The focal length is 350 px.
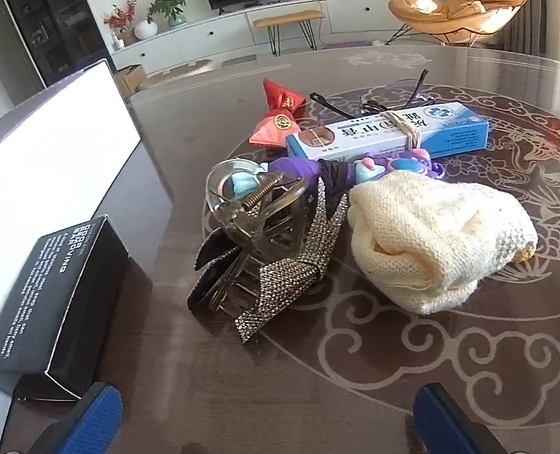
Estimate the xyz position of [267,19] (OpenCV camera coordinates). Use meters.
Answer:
(-0.076, -1.557, 2.255)

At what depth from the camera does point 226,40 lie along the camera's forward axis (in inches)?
97.50

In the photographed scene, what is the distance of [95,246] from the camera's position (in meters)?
0.174

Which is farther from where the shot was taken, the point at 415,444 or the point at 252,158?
the point at 252,158

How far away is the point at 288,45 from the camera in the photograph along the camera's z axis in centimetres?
245.4

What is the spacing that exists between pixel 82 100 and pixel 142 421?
25.9 centimetres

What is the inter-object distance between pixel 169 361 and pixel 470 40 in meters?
2.015

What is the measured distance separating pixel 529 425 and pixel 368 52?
0.494m

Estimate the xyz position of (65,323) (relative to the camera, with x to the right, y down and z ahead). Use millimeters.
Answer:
(-101, 42, 137)

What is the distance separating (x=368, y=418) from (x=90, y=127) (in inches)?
11.78

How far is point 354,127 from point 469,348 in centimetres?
16.2

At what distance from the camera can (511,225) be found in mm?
126

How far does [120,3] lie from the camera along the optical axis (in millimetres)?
2342

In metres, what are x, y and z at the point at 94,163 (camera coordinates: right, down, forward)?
(-0.159, -0.061, 0.269)

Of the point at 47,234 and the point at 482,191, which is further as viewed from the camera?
the point at 47,234

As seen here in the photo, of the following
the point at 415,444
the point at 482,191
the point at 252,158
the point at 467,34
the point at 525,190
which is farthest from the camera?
the point at 467,34

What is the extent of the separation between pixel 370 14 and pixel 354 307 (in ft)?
9.131

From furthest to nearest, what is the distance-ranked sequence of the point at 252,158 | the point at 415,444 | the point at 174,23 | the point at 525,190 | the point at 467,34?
the point at 174,23, the point at 467,34, the point at 252,158, the point at 525,190, the point at 415,444

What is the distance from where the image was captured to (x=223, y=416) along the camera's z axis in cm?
12.6

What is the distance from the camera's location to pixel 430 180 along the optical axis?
0.142m

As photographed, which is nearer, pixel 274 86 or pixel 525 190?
pixel 525 190

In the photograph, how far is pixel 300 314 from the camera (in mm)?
157

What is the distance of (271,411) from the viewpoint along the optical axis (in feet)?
0.408
